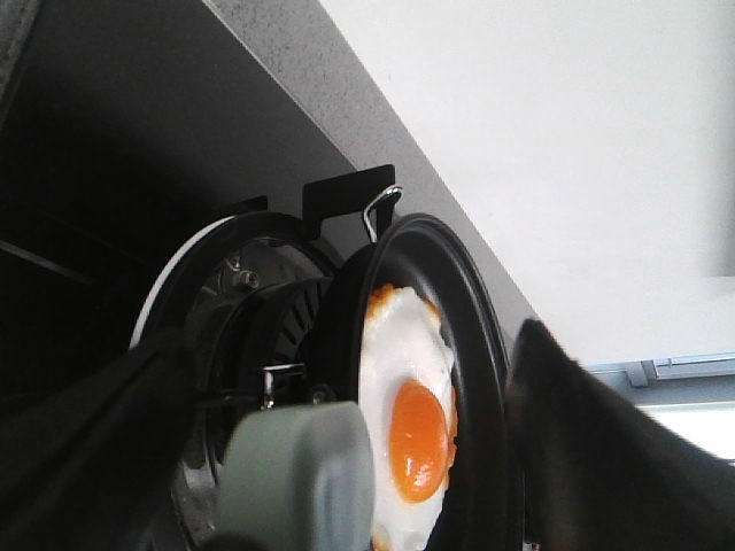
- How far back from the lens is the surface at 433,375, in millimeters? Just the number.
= 239
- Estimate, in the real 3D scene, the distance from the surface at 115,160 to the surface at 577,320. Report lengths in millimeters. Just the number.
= 862
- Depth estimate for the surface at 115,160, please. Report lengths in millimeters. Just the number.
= 209
